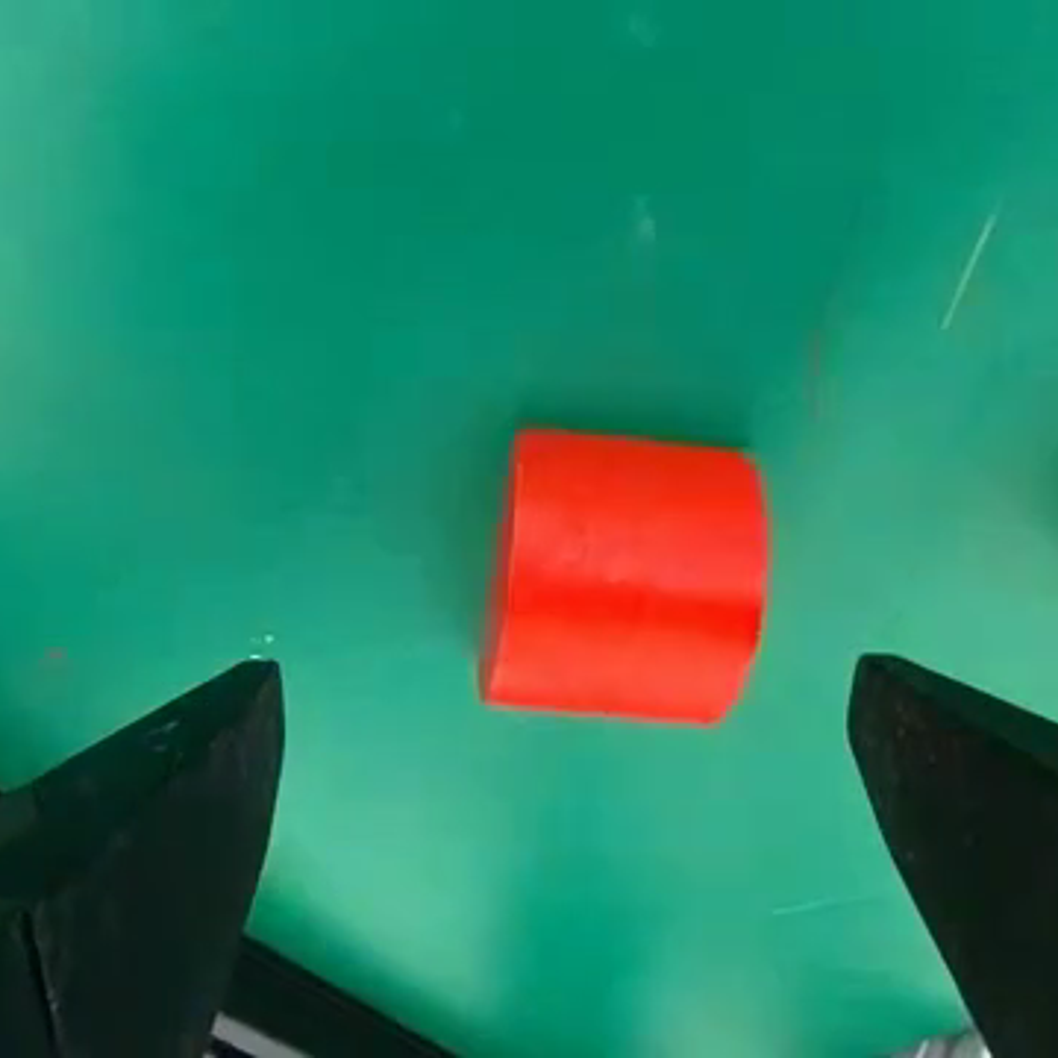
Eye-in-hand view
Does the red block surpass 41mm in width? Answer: No
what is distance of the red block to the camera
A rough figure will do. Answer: It's about 103mm away.
